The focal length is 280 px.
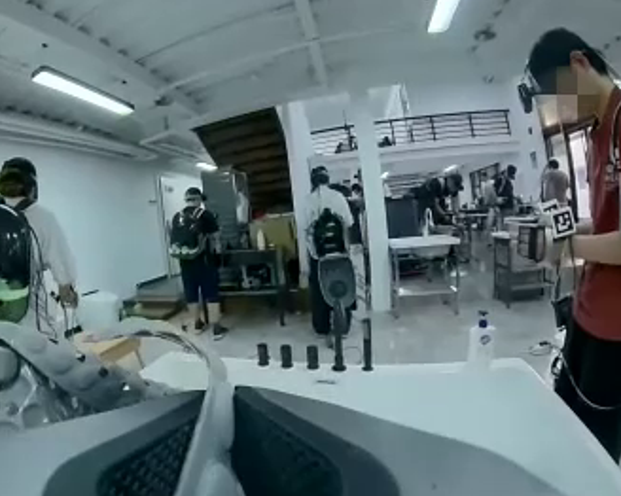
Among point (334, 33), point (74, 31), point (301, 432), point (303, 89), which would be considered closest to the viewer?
point (301, 432)

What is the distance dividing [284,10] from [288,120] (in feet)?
5.117

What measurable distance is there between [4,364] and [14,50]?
2858 mm

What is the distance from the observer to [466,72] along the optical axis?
303.9 centimetres

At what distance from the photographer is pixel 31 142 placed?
213.7cm

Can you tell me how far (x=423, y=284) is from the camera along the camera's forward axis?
134.33 inches

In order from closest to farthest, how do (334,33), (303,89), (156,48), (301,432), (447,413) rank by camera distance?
1. (301,432)
2. (447,413)
3. (156,48)
4. (334,33)
5. (303,89)

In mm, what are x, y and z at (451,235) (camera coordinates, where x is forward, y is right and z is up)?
(3407, 1684, 145)

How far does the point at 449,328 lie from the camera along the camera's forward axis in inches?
104.18

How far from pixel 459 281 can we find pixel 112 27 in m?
4.088

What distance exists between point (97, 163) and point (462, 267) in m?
5.240

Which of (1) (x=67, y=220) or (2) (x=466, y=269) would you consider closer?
(1) (x=67, y=220)

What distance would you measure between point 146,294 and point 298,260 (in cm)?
220.5

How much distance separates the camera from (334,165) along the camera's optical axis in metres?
3.639

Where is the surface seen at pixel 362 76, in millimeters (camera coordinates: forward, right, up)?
(3106, 671, 1955)

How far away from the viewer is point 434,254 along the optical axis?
10.745 ft

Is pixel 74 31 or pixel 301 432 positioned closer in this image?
pixel 301 432

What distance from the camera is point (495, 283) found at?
325.5cm

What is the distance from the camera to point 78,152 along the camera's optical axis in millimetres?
2826

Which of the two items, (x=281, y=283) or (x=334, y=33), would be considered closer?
(x=334, y=33)

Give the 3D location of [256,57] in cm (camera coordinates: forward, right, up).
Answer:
(241.3, -43.3, 181.8)

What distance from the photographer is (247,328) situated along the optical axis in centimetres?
290.3

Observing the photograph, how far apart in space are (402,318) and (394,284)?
0.426 metres
